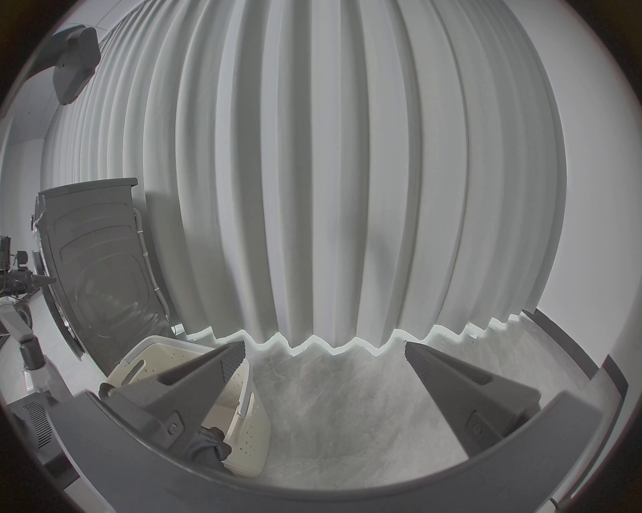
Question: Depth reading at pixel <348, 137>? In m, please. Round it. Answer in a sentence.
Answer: Pixel <348, 137> sits 0.49 m from the camera.

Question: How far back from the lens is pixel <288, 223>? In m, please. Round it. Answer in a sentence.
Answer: The scene depth at pixel <288, 223> is 0.58 m.

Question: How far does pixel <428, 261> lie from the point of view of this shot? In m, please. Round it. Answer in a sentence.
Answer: In camera coordinates, pixel <428, 261> has a depth of 0.65 m.

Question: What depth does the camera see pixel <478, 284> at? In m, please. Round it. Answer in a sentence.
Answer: From the lens, pixel <478, 284> is about 0.63 m away.

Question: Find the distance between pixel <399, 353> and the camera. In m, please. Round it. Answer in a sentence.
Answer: Pixel <399, 353> appears at a camera distance of 0.72 m.

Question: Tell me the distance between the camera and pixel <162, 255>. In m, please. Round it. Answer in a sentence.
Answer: The estimated depth of pixel <162, 255> from the camera is 0.61 m.

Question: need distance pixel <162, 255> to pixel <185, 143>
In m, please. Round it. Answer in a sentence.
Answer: The direct distance between pixel <162, 255> and pixel <185, 143> works out to 0.49 m.

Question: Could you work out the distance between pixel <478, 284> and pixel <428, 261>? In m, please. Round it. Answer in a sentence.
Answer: The 3D distance between pixel <478, 284> and pixel <428, 261> comes to 0.31 m.

